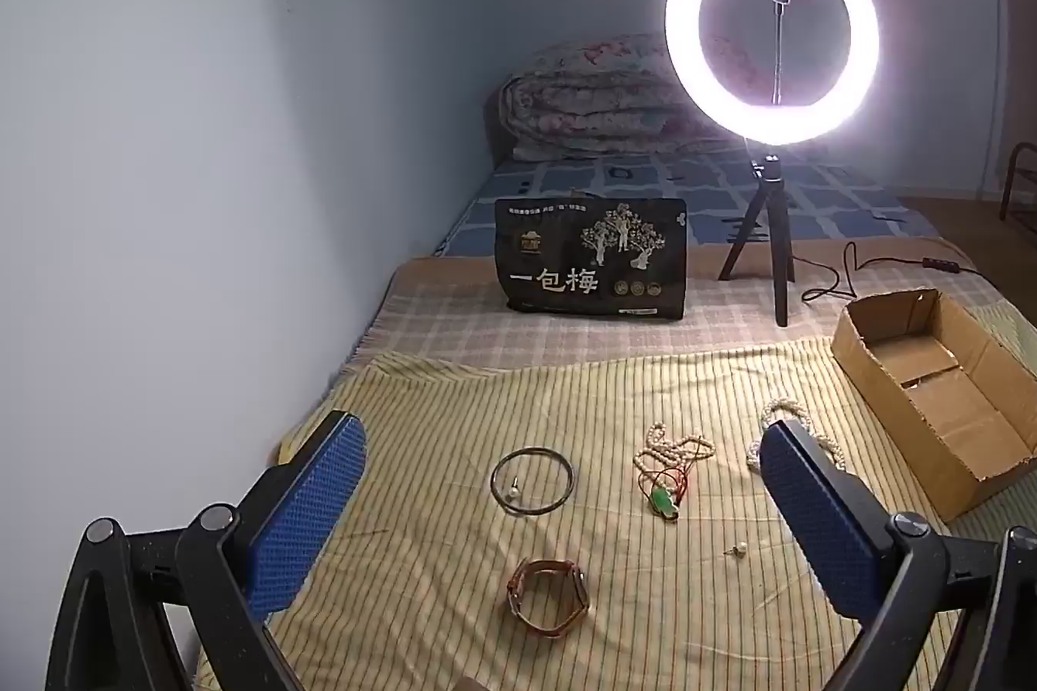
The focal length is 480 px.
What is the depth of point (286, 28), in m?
0.429
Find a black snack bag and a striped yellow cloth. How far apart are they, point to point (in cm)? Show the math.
Black snack bag: at (592, 259), depth ≈ 57.8 cm
Striped yellow cloth: at (635, 647), depth ≈ 25.3 cm
Gap across the image ≈ 27.7 cm
Depth gap = 57.8 − 25.3 = 32.5 cm
Total distance = √(gap across the image² + depth gap²) = √(27.7² + 32.5²) = 42.7 cm
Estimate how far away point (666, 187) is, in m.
1.042
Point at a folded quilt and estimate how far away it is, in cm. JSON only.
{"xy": [596, 104], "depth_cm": 122.3}
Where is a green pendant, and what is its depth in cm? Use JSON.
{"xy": [670, 469], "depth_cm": 38.8}
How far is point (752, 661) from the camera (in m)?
0.225
